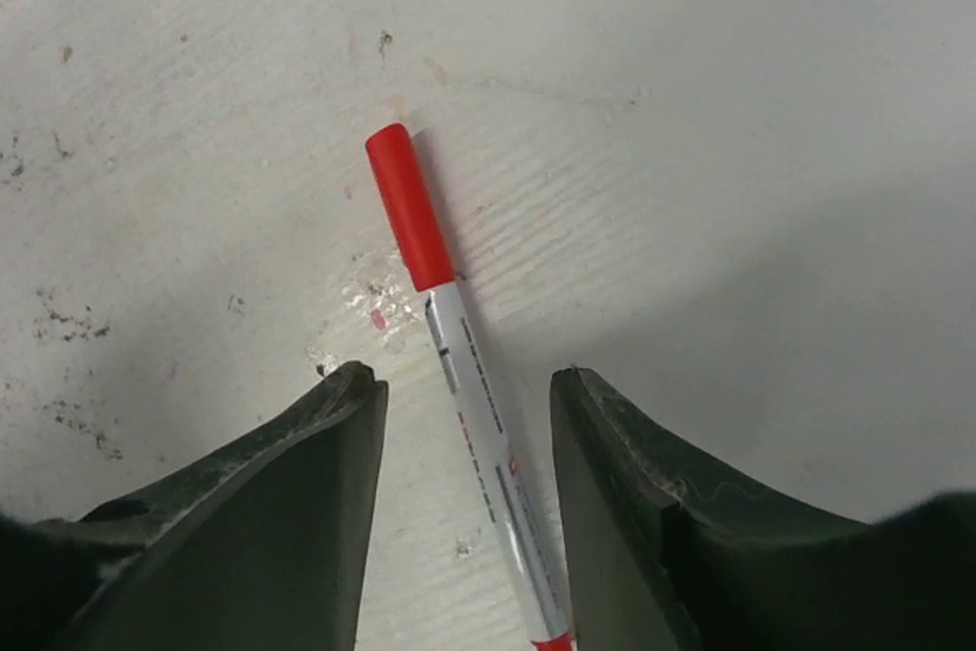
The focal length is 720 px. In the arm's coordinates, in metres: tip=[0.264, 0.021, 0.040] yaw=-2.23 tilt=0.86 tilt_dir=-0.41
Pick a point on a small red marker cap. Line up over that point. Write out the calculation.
Small red marker cap: pixel (395, 165)
Spot straight below the gripper: (506, 352)
Gap right in the image ~ -0.026 m
Gap up in the image ~ 0.048 m
Image right, in the arm's axes = (cos(yaw), sin(yaw)) = (cos(-2.23), sin(-2.23)) = (-0.612, -0.790)
Image up, in the arm's axes = (-sin(yaw), cos(yaw)) = (0.790, -0.612)
Move = gap right * image right + gap up * image up = -0.026 * (-0.612, -0.790) + 0.048 * (0.790, -0.612) = (0.054, -0.009) m
New position = tip + move = (0.264, 0.021) + (0.054, -0.009) = (0.318, 0.012) m
Length of the move = sqrt(0.054**2 + (-0.009)**2) = 0.055 m
Lined up already (within 0.02 m)? 0.055 >= 0.02, so no
